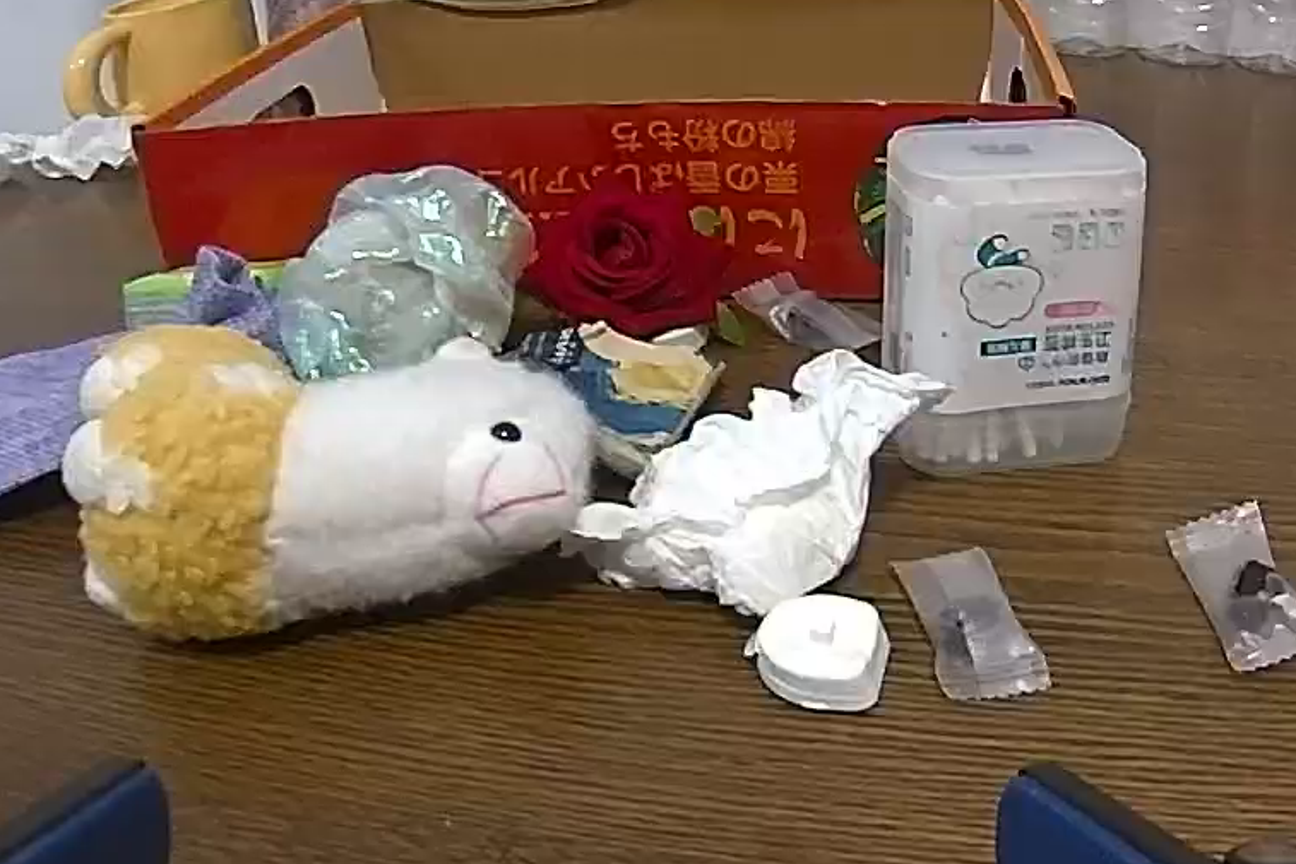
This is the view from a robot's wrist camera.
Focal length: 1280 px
Operator: To drag the crumpled tissue across to the white cap seen at <820, 654>, does it go up or down in the image?
Robot: down
Operator: Compared to the crumpled tissue, does the cotton swab box seen at <1014, 300> lie to the left or the right in this wrist-camera image?
Robot: right
Operator: is the cotton swab box seen at <1014, 300> down or up from the white cap seen at <820, 654> in the photo? one word answer
Robot: up
Operator: Check this for me: is the white cap seen at <820, 654> wider than 12 mm?
Robot: yes
